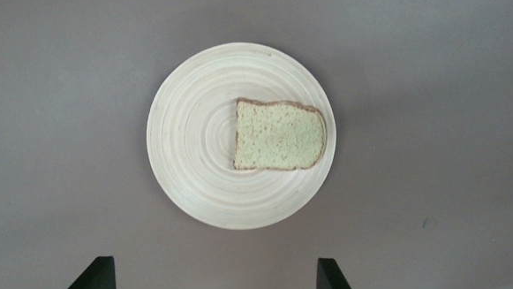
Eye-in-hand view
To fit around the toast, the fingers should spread 14.2 centimetres.
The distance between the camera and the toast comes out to 55.1 centimetres.
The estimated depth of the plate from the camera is 57.4 centimetres.
